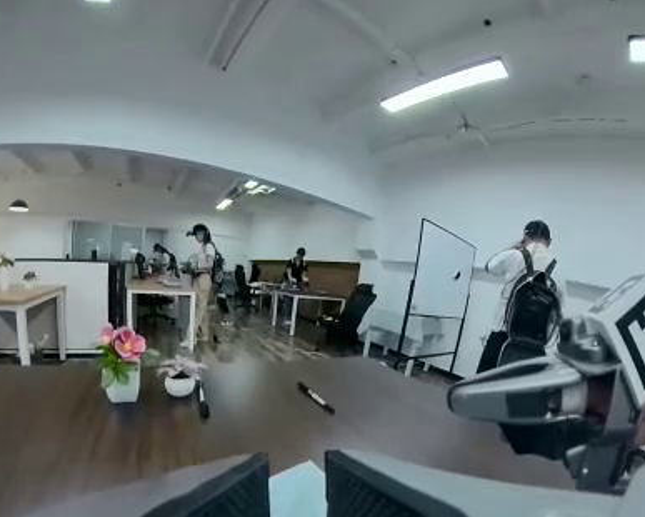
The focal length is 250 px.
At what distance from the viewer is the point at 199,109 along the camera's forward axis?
95.84 inches

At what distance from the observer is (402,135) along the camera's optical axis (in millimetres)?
3436

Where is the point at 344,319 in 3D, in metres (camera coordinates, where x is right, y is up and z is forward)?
(0.323, -0.859, 3.533)

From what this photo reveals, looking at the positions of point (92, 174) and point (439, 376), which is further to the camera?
point (92, 174)

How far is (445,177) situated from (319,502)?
145.10 inches

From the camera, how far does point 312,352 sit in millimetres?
3129

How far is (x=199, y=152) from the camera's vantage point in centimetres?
244.6

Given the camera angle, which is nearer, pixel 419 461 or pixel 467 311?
pixel 419 461

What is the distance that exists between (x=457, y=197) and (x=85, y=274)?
4.12 m

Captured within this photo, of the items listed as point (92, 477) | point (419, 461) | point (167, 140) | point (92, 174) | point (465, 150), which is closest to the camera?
point (92, 477)

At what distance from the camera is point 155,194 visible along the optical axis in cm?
442.6

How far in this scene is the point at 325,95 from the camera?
311.9cm

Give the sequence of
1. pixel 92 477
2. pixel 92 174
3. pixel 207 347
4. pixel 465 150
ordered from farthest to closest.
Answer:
pixel 92 174
pixel 465 150
pixel 207 347
pixel 92 477

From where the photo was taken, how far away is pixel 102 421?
255mm

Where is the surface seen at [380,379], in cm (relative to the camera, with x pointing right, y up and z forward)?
(18.3, -35.1, 68.7)

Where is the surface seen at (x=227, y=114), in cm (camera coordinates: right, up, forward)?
(-98.3, 164.2, 261.9)

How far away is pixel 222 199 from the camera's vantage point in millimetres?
5103

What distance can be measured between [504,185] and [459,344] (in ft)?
6.22

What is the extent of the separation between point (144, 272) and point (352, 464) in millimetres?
4338

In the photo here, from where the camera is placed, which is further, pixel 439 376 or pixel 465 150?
pixel 465 150

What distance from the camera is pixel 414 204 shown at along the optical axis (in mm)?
3526

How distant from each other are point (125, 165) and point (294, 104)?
11.084 feet

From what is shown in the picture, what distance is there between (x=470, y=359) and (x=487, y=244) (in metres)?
1.33
